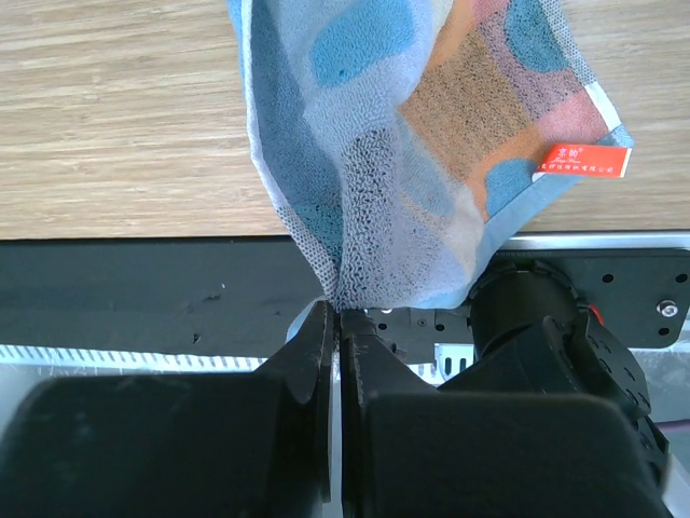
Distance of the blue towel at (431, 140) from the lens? around 225 mm
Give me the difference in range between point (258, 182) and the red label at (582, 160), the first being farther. around 52 mm
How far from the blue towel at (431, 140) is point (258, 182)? around 114 mm
